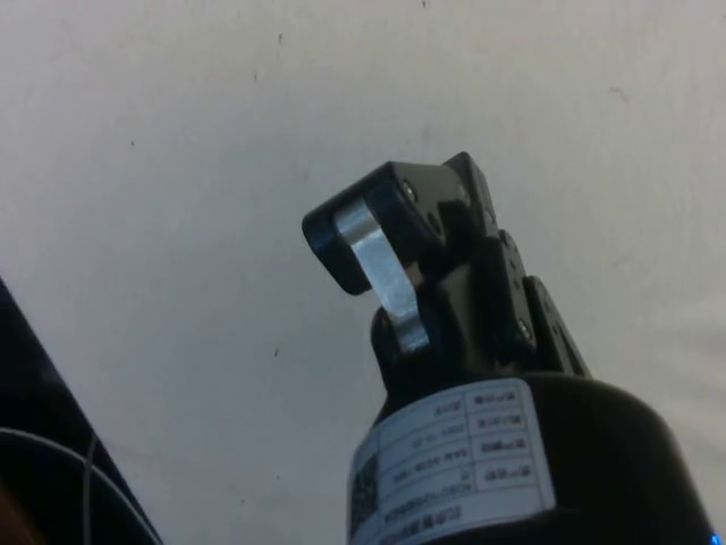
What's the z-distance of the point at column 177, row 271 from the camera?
0.594 metres
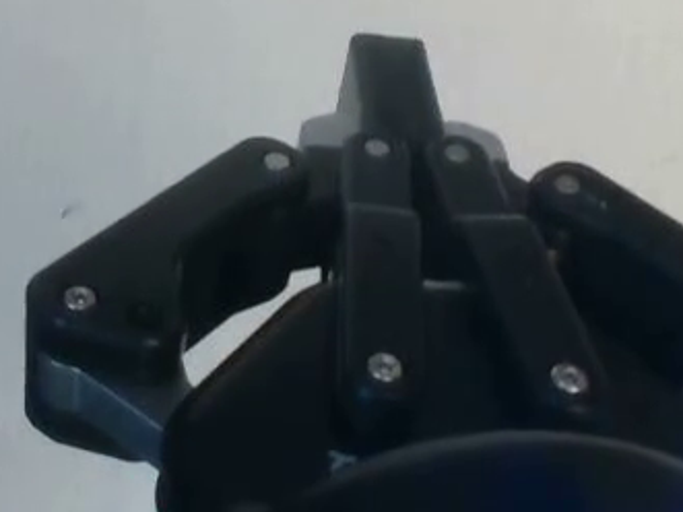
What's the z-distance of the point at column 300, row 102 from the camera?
0.619 metres
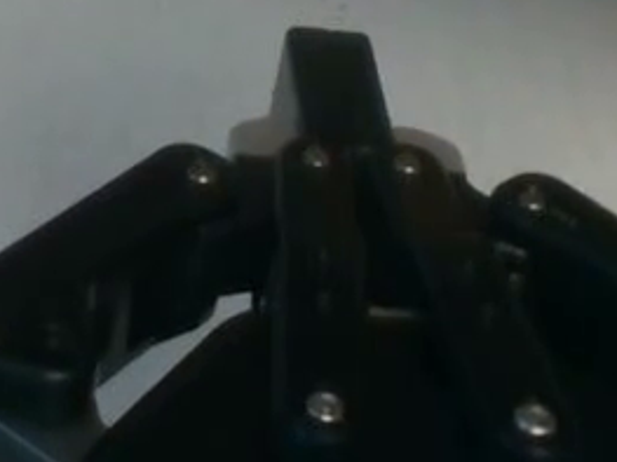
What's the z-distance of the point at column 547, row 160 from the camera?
0.415 metres
